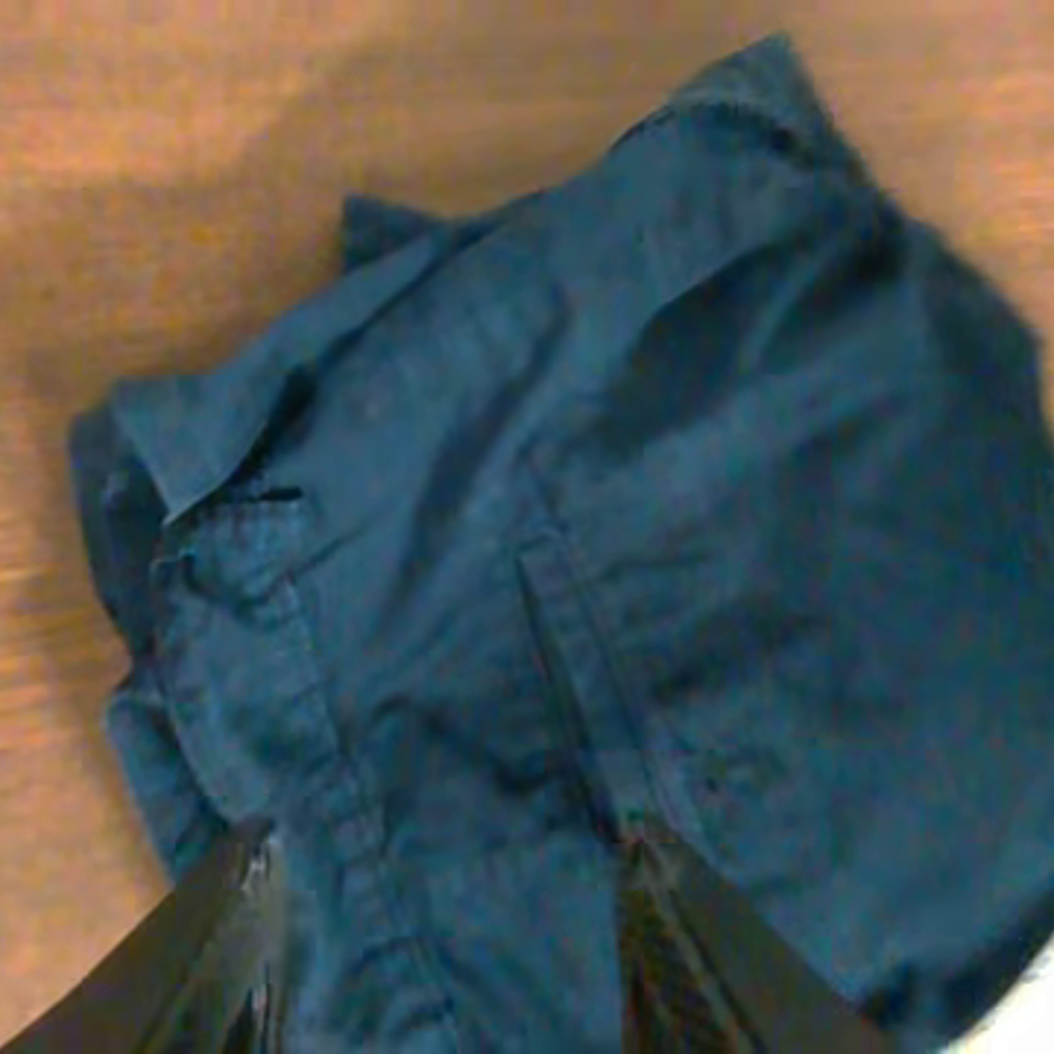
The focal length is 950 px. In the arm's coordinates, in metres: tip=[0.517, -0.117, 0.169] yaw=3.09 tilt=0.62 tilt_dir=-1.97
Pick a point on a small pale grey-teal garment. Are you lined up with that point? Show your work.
Small pale grey-teal garment: at (584, 546)
Going straight down, the gripper lands at: (309, 724)
Offset right in the image ≈ 0.078 m
Offset up in the image ≈ 0.050 m
Image right, in the arm's axes = (cos(yaw), sin(yaw)) = (cos(3.09), sin(3.09)) = (-0.999, 0.052)
Image up, in the arm's axes = (-sin(yaw), cos(yaw)) = (-0.052, -0.999)
Move = offset right × image right + offset up × image up = 0.078 × (-0.999, 0.052) + 0.050 × (-0.052, -0.999) = (-0.081, -0.046) m
Goal = tip + move = (0.517, -0.117) + (-0.081, -0.046) = (0.436, -0.163) m
Distance to move = √((-0.081)² + (-0.046)²) = 0.093 m
Lined up (within 0.02 m)? 0.093 ≥ 0.02, so no
